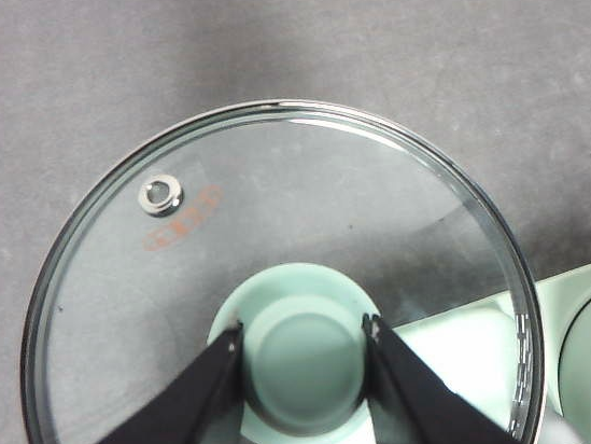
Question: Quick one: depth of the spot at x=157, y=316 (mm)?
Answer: 370 mm.

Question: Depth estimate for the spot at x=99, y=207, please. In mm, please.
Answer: 160 mm.

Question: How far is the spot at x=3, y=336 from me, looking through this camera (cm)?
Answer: 36.8 cm.

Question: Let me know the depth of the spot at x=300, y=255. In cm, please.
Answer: 38.5 cm.

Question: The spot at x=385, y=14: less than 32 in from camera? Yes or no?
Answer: Yes.

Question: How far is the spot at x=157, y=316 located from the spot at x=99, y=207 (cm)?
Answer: 22.7 cm.

